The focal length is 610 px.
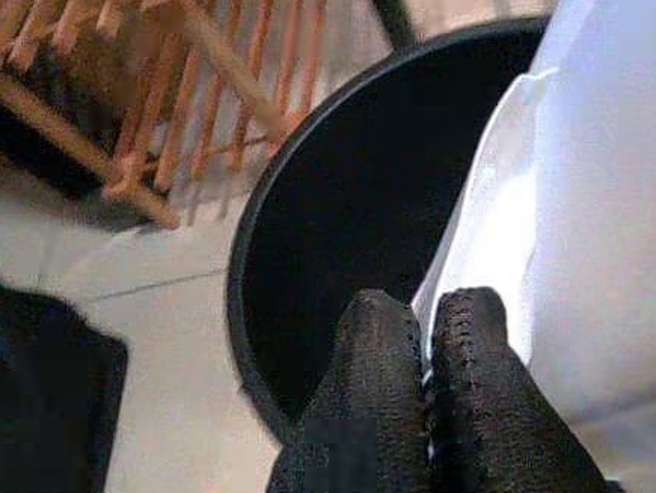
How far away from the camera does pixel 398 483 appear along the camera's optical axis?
0.193 ft

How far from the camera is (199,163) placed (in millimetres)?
727

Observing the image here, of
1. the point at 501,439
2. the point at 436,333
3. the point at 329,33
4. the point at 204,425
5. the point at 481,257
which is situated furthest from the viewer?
the point at 329,33

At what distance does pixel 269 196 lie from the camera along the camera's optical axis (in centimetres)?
32.5

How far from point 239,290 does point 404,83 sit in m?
0.139

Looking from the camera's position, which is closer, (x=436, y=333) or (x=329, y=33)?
(x=436, y=333)

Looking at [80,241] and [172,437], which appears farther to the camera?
[80,241]

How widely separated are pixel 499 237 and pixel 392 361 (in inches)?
2.28

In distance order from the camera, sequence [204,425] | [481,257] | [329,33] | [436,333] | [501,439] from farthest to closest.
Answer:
[329,33]
[204,425]
[481,257]
[436,333]
[501,439]

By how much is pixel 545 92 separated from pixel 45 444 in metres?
0.570

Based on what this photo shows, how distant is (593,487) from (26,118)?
2.008ft

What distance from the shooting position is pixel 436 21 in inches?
27.47

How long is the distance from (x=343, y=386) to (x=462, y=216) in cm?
6.5

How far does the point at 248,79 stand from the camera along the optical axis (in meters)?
0.512

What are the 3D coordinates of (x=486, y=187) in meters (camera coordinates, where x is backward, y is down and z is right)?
(-0.126, -0.012, 0.034)

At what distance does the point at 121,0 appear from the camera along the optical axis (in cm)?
47.4

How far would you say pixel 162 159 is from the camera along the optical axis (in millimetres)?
718

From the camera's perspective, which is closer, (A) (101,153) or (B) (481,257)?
(B) (481,257)

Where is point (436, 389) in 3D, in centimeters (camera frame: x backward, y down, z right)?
(-7.7, 1.9, 1.4)

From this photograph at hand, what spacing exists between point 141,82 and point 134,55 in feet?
0.127

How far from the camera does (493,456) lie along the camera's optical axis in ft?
0.199

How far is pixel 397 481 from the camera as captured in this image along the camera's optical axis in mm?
59

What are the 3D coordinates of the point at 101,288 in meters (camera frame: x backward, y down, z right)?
(-0.725, 0.051, -0.263)
